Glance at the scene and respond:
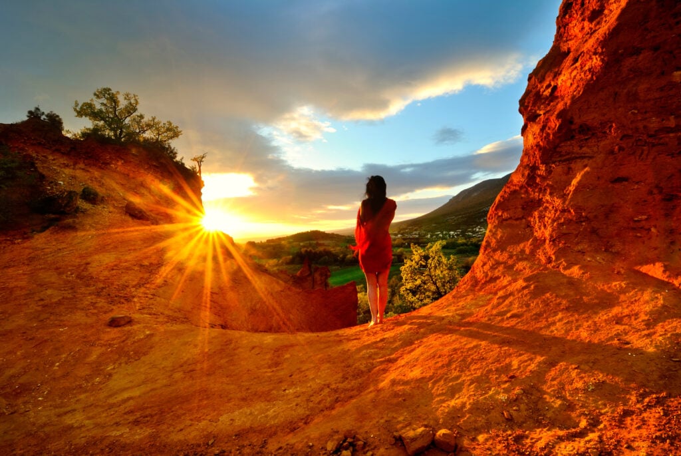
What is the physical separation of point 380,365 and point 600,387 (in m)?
2.30

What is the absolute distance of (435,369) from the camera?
353cm

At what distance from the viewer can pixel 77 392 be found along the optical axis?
4.35 metres

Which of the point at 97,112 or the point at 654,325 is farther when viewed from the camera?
the point at 97,112

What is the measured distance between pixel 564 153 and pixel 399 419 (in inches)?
232

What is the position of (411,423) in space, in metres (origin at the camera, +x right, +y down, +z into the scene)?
(0.61, 1.69, 2.62)

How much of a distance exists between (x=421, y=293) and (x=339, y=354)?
23.3 m

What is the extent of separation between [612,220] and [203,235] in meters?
15.9

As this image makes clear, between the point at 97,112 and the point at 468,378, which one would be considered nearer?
the point at 468,378

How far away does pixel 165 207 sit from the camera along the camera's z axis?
18844 mm

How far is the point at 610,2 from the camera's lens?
575 centimetres

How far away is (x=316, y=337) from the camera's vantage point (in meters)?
5.95

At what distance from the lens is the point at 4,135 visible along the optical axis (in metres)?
14.8

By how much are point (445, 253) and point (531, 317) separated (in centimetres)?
6036

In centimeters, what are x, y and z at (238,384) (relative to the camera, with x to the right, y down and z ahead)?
(-139, 212, 412)

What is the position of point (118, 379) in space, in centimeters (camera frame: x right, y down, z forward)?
(-340, 233, 466)

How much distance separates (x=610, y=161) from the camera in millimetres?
5137

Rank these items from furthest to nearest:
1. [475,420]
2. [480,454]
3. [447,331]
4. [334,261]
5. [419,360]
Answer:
1. [334,261]
2. [447,331]
3. [419,360]
4. [475,420]
5. [480,454]

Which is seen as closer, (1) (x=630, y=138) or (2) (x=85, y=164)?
(1) (x=630, y=138)

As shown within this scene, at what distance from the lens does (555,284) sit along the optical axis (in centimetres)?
498

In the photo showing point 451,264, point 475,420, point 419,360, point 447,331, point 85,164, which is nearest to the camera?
point 475,420

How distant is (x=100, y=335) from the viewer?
5.99 meters

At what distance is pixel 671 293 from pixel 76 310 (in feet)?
35.3
